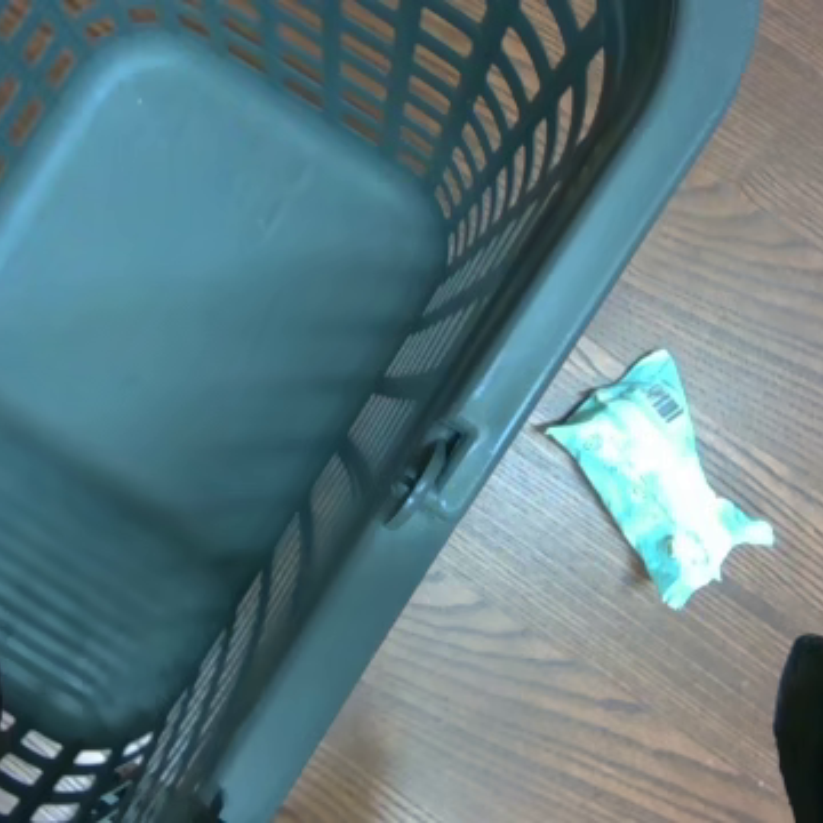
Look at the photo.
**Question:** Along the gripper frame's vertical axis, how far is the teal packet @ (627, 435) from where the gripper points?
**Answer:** down 0.132 meters

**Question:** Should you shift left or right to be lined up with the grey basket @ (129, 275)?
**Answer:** left

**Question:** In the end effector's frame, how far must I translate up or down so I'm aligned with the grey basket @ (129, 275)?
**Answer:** down 0.041 meters

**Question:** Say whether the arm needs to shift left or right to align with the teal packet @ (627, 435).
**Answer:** right

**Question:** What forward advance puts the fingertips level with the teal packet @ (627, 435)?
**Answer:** 0.317 meters

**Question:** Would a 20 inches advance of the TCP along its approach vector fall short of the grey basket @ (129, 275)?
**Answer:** no

